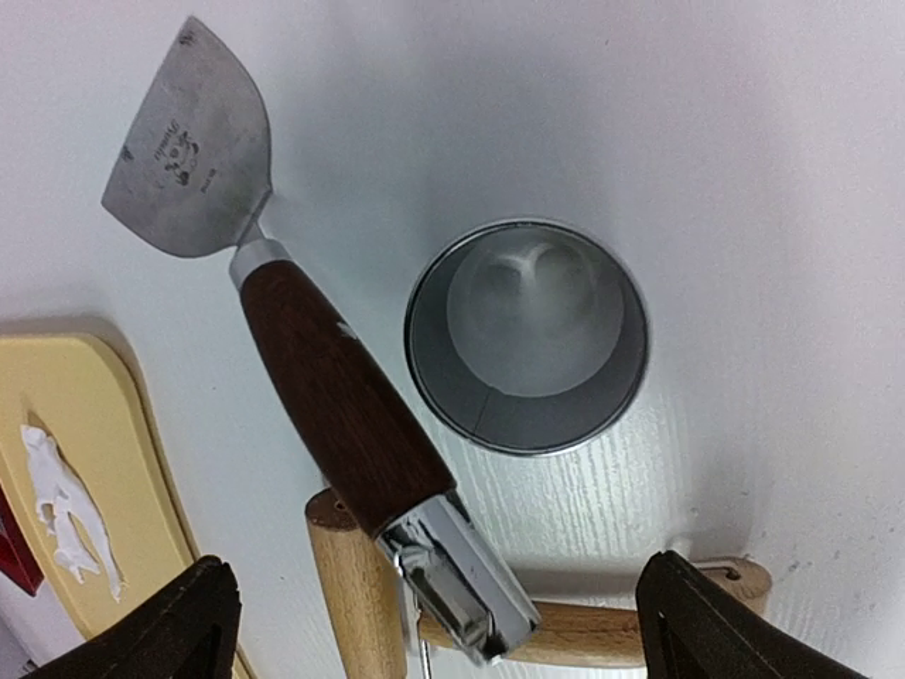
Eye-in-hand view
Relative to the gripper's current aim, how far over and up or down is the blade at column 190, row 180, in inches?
3.9 inches left and 2.8 inches up
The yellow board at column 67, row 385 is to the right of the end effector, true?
No
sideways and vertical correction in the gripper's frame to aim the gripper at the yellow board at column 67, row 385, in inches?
8.4 inches left and 1.2 inches down
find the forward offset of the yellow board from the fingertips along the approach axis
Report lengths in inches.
4.8 inches
